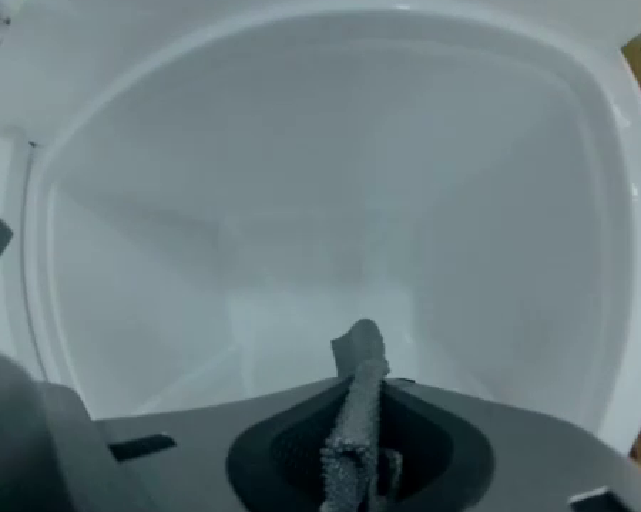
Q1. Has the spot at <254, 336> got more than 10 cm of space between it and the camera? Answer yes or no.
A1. Yes

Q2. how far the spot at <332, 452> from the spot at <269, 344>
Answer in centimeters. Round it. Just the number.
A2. 16

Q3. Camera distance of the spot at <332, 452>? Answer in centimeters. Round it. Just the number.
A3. 6

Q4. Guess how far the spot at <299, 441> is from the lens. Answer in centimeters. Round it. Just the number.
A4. 6

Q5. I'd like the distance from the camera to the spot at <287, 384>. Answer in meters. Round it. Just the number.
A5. 0.21

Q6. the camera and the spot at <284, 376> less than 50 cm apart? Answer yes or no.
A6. Yes

